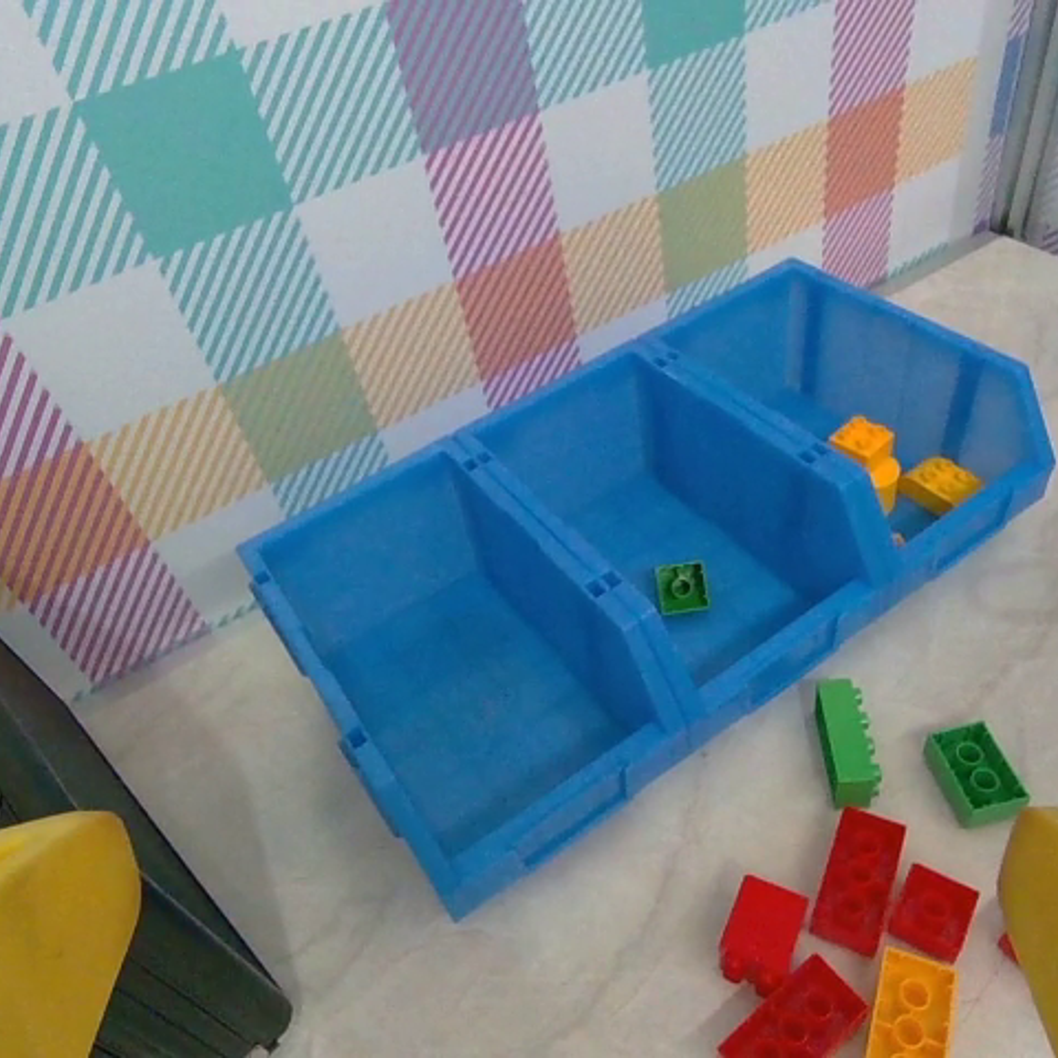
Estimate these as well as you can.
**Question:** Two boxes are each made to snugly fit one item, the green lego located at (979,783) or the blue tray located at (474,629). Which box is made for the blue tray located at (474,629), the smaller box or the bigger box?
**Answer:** the bigger box

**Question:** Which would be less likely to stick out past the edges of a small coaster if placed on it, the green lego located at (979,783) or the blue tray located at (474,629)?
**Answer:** the green lego

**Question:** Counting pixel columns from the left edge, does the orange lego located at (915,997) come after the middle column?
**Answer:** yes

